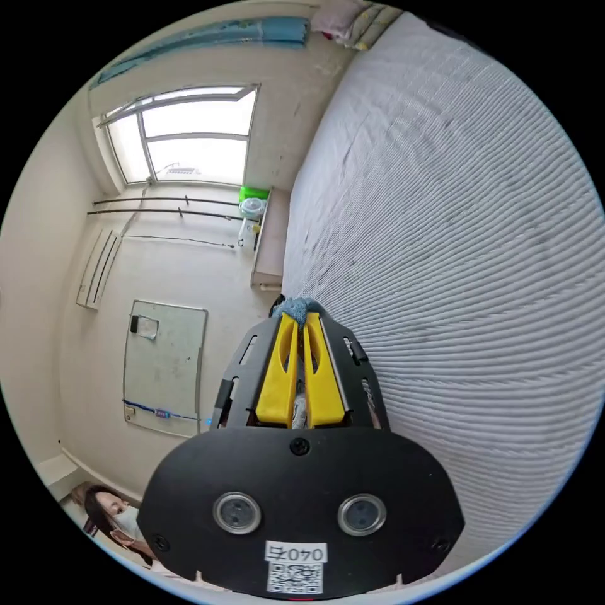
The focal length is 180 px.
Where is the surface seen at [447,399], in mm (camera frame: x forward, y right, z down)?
(139, 154, 97)

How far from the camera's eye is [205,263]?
1.65 m

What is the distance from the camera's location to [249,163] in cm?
141.2

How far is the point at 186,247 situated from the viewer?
5.262ft

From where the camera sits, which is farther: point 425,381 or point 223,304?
point 223,304

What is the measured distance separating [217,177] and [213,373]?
238.9cm

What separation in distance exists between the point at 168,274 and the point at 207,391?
124.3 centimetres

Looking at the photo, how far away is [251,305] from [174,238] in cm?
121.1

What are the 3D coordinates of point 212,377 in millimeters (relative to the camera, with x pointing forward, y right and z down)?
(1451, -860, 633)

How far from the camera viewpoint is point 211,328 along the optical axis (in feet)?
5.09

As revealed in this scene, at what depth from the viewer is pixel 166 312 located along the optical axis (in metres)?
1.43

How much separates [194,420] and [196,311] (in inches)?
41.03

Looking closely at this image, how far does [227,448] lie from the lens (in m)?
0.04

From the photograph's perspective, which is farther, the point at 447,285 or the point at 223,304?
the point at 223,304

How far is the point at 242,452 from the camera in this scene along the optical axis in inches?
1.62

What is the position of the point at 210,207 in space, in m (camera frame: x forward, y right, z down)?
(1.719, -1.114, -1.217)

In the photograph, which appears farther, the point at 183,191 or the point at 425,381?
the point at 183,191

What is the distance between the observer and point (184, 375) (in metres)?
1.35

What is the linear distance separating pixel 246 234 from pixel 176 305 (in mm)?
1014

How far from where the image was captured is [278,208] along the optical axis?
1.65 m
